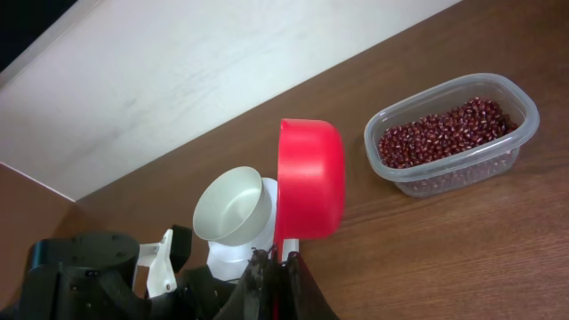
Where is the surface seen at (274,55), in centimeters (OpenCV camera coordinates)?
(-1.7, -23.6, 65.2)

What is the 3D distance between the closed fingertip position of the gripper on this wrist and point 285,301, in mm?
18

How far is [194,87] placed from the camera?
2.327 feet

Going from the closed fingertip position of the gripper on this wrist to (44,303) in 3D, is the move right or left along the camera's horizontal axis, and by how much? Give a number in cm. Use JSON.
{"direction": "left", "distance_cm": 15.5}

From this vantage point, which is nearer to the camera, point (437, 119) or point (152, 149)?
point (437, 119)

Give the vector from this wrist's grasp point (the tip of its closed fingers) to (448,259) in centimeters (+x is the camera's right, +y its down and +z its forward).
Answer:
(17.1, 6.7, 19.9)

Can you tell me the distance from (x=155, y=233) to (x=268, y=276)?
612 millimetres

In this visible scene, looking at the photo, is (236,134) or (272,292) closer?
(272,292)

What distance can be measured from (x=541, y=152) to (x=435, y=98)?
12.4cm

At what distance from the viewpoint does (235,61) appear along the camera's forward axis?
2.176 feet

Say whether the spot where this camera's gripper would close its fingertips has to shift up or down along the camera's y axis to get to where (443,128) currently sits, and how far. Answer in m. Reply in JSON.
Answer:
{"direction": "up", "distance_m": 0.072}

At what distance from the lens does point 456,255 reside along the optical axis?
29.2 centimetres

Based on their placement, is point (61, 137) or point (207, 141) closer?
point (207, 141)

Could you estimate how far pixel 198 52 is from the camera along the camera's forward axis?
648 mm

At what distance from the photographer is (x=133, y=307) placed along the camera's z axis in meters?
0.22

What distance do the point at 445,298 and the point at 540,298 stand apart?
71 mm

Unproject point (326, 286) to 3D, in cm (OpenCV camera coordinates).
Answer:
(5.3, 15.2, 34.3)

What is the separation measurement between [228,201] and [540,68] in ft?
1.56

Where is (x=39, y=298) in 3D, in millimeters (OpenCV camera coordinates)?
(-157, 90, 185)

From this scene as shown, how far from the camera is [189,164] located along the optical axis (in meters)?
0.73

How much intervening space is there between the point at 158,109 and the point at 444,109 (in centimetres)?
66.0

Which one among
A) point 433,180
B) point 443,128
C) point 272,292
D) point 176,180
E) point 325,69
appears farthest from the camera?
point 176,180

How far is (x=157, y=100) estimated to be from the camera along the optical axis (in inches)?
28.90

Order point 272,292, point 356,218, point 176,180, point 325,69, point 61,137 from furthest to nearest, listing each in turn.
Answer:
point 61,137 > point 176,180 > point 325,69 > point 356,218 > point 272,292

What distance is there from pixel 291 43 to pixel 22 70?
643 mm

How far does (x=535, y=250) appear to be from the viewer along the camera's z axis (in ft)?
0.86

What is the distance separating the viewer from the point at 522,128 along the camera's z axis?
26.2 cm
